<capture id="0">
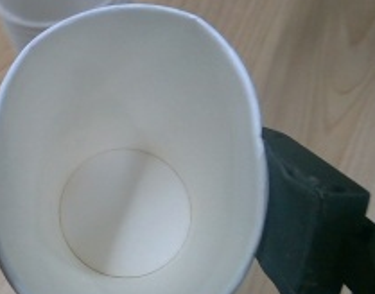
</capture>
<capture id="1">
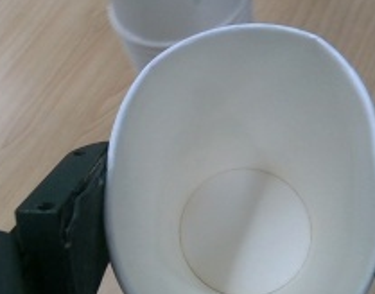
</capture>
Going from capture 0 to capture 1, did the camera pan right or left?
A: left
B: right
A
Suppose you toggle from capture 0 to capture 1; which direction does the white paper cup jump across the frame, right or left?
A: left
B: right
B
